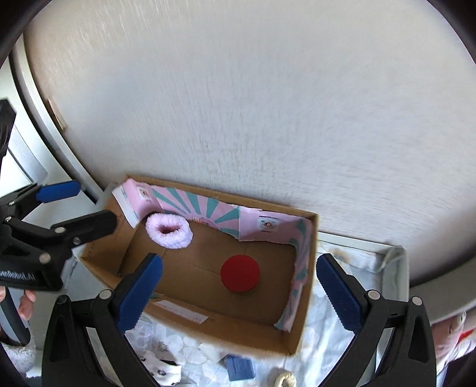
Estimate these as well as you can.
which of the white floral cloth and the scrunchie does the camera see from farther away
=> scrunchie
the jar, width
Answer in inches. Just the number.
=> 1.9
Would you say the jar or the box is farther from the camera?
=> jar
